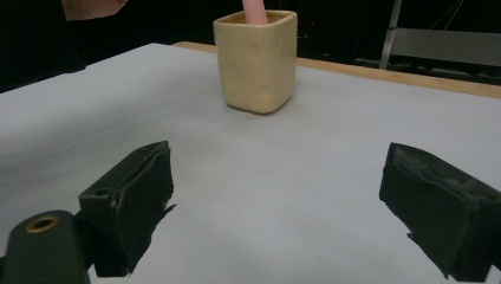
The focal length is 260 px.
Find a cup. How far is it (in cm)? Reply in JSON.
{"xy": [256, 47], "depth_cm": 27.9}
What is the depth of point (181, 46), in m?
0.668
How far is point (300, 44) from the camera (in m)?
1.838
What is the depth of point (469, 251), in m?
0.061
